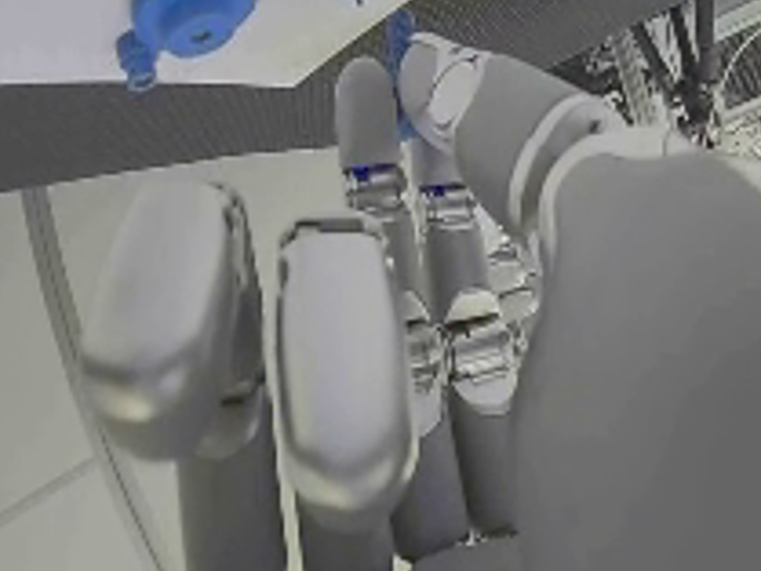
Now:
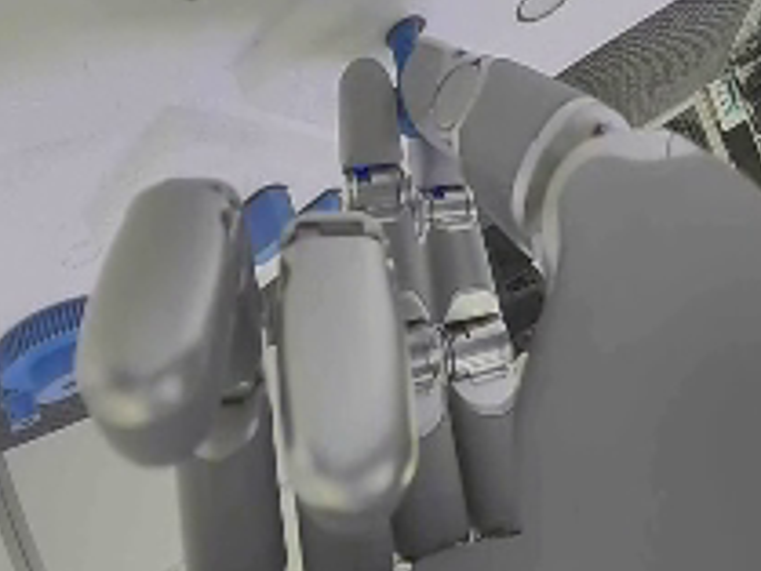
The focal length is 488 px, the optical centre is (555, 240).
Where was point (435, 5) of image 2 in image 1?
out of view
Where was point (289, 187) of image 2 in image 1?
out of view
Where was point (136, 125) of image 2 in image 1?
out of view
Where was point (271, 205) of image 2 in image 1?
out of view
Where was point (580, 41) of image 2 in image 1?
out of view
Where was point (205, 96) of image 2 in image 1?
out of view
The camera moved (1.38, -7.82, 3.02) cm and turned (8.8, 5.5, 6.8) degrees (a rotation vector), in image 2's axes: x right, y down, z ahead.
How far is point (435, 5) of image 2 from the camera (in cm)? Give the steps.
Match in image 1: out of view, so can't triangulate
Estimated depth ≈ 12.7 cm
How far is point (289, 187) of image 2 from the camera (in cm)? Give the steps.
Match in image 1: out of view, so can't triangulate
Estimated depth ≈ 17.2 cm
